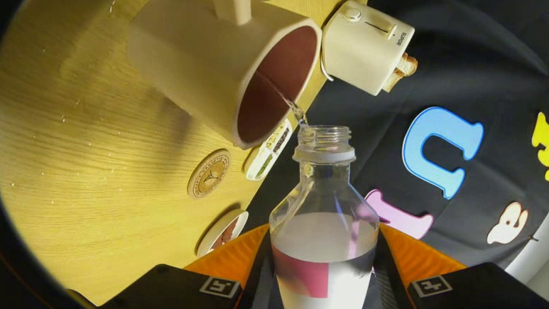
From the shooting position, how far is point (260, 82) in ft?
0.512

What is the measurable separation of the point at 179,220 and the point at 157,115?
0.194 metres

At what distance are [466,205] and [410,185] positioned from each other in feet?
0.847

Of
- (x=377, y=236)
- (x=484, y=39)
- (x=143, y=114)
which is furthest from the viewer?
(x=484, y=39)

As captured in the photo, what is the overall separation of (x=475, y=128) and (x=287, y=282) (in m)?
0.864

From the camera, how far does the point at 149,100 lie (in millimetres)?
176

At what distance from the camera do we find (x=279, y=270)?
12.2 cm

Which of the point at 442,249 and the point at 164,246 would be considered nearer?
the point at 164,246

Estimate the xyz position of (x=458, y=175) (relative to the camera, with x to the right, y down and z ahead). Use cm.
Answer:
(61.3, 10.6, 61.2)

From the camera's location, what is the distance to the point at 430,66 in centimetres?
63.3

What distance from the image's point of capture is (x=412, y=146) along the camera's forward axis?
2.146ft

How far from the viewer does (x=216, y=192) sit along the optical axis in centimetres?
37.9

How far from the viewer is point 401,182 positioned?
2.170 feet

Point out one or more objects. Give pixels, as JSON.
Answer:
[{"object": "clear bottle", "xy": [324, 233]}]

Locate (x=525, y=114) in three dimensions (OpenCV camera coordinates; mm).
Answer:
(1022, -156, 520)

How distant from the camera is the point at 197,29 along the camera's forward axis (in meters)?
0.093

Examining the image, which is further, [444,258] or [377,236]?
[377,236]

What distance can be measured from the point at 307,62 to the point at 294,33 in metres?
0.031
